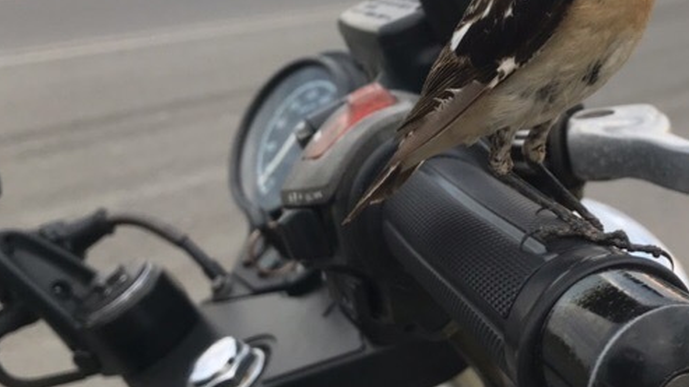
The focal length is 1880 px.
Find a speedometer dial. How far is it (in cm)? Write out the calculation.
Position in the image: (280, 126)
Edge pixels: (236, 201), (331, 55)
Apparent size = √((331 - 236)² + (201 - 55)²) = 174 px
Real size ≈ 9.0 cm
Depth = focal length × real size / apparent size = 1880 × 9.0 / 174 = 97.2 cm
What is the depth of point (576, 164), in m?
0.763
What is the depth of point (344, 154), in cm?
70.9
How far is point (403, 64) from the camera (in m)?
0.812
